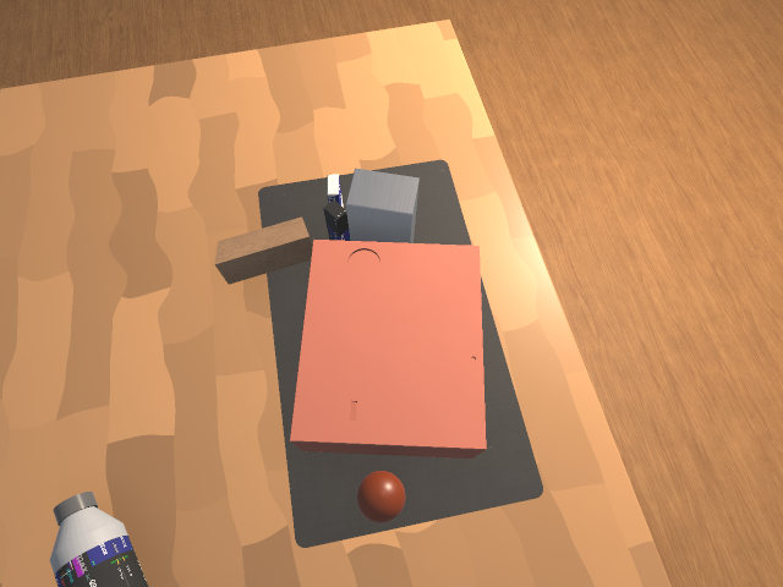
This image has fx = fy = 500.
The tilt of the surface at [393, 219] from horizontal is 90°.
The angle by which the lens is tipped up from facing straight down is 24°.
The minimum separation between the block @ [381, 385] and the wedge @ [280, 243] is 2.0 cm.
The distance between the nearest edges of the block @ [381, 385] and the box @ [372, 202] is 0.4 cm.
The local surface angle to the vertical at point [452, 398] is 90°.
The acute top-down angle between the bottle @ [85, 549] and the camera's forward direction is 34°.
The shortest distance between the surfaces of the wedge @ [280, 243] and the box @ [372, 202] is 4.3 cm.
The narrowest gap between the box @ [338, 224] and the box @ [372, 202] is 0.6 cm.
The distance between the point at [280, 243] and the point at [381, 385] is 18.5 cm.
